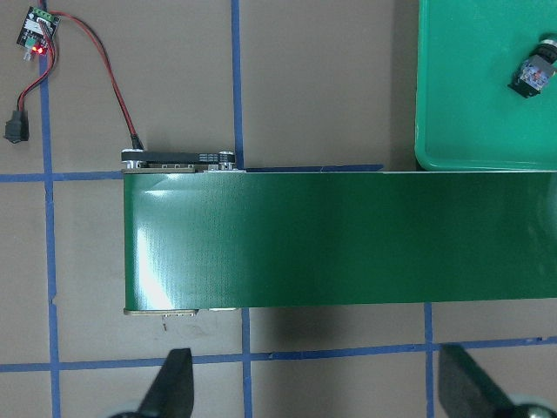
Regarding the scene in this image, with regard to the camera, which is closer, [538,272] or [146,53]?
[538,272]

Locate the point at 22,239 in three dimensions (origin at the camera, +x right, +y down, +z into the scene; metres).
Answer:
(-0.325, 0.036, 0.506)

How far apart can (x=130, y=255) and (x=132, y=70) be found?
9.38 inches

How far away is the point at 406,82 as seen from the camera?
0.529 meters

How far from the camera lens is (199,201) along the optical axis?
443 mm

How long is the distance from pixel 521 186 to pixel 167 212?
0.402 meters

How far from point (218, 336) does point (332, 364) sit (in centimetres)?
15.2

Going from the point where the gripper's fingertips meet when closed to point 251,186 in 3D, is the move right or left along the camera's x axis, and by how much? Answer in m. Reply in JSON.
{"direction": "left", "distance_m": 0.045}

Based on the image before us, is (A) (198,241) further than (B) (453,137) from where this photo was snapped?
No

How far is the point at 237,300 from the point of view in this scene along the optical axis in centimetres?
44.5

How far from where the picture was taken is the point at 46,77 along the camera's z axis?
0.504 m

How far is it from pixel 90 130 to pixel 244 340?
33.2 centimetres

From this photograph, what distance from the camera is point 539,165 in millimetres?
535

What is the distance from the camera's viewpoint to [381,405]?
53.3cm

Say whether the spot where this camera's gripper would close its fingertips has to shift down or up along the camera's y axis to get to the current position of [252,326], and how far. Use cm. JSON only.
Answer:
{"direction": "down", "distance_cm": 9.2}

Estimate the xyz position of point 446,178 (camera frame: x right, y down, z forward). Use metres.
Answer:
(0.186, -0.036, 0.456)

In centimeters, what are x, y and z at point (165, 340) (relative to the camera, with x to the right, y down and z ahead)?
(-14.7, 16.7, 51.7)

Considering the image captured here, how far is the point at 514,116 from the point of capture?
53.7cm

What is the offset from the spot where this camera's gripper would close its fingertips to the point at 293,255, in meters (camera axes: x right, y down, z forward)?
(0.002, -0.008, 0.288)

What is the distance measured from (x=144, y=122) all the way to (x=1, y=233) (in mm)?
227

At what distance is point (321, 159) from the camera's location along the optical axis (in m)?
0.525

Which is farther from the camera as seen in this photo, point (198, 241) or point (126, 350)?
point (126, 350)

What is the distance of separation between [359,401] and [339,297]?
0.583 feet

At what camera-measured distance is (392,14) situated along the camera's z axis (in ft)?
1.727

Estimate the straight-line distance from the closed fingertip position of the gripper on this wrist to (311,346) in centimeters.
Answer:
38.6
